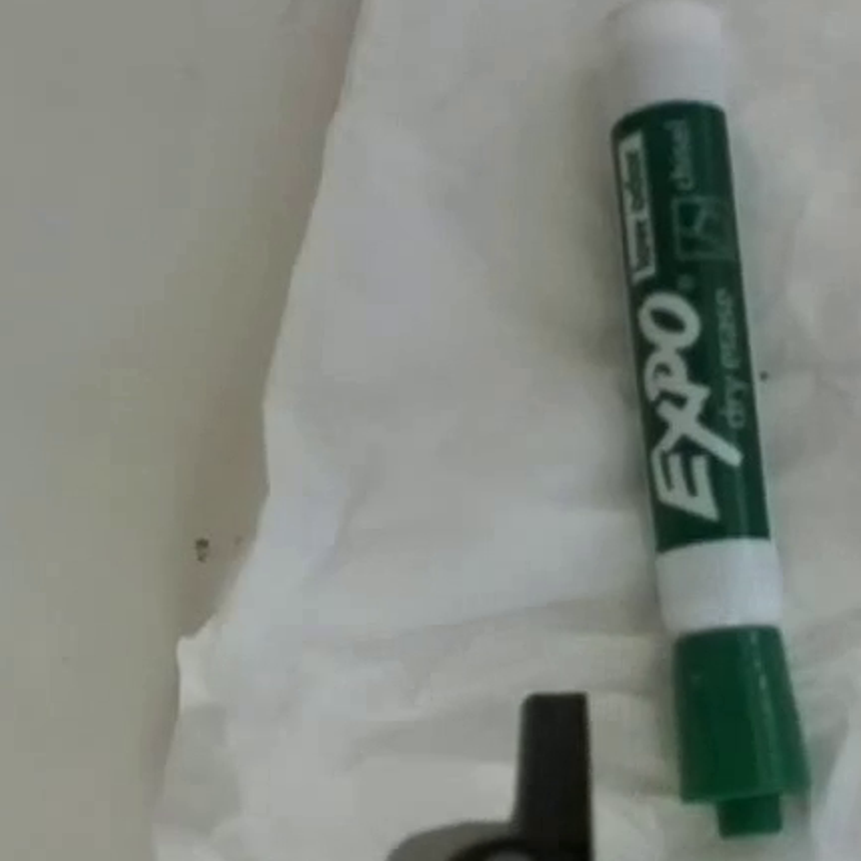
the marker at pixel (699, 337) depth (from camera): 19.8 cm
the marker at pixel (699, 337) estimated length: 11.8 cm
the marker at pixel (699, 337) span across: 1.6 cm
